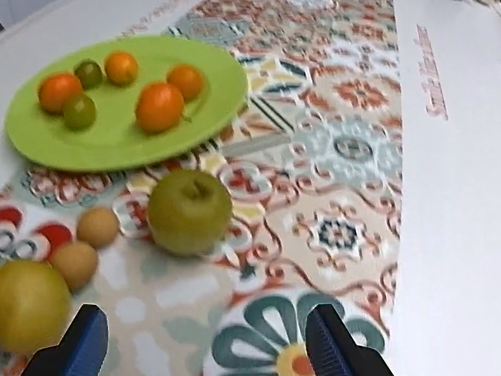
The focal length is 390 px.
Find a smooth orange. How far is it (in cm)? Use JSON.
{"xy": [160, 104], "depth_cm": 28.4}
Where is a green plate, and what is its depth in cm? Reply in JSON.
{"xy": [110, 144], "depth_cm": 30.0}
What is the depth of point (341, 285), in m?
0.22
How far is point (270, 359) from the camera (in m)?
0.19
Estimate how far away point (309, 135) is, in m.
0.31
